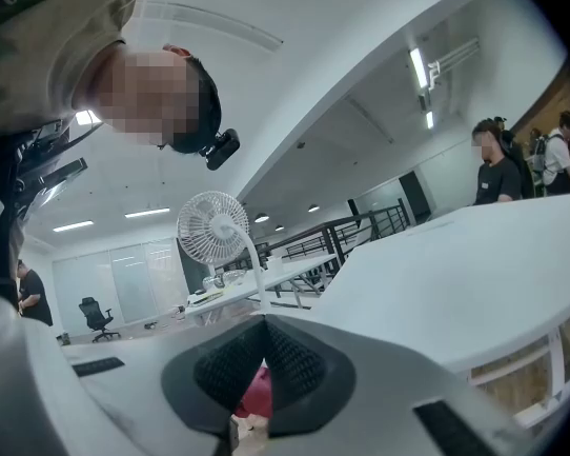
In this picture, how far from the camera is the spot at pixel <217, 251> (m)? Number only.

0.27

is the spot at pixel <259, 123> nearer to camera compared to the spot at pixel <118, 257>
True or false?

true

What's the camera's distance to the spot at pixel <158, 280> (m)? Number only.

3.70

Depth-wise, which is further back, the spot at pixel <382, 147> or the spot at pixel <308, 141>?

spot at pixel <382, 147>

